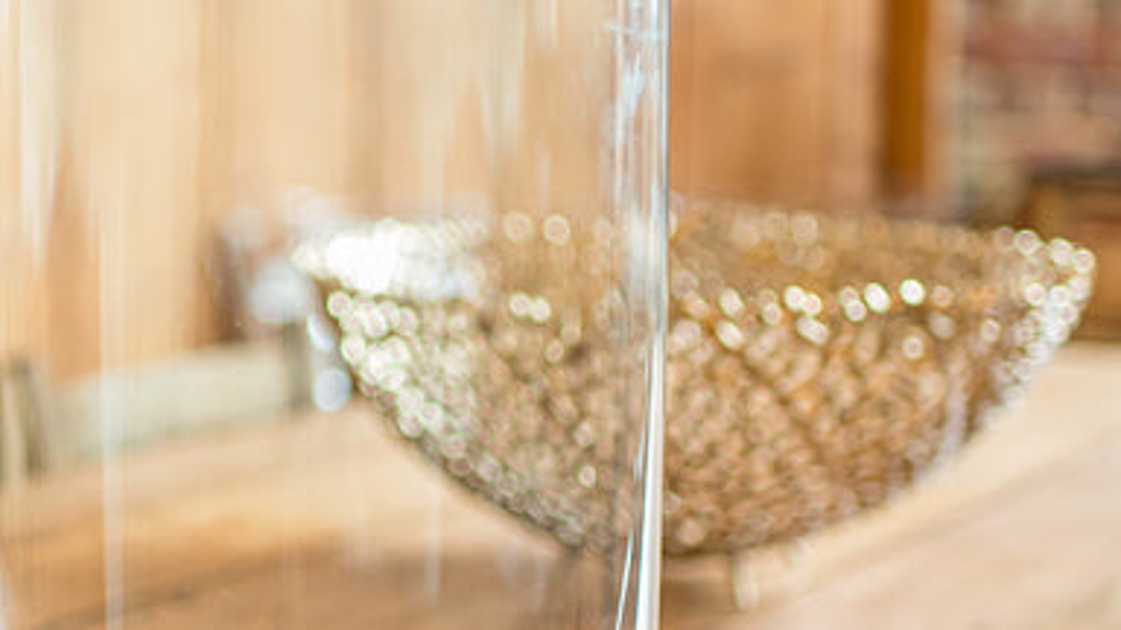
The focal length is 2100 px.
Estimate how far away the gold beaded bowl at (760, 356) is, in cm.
105.3
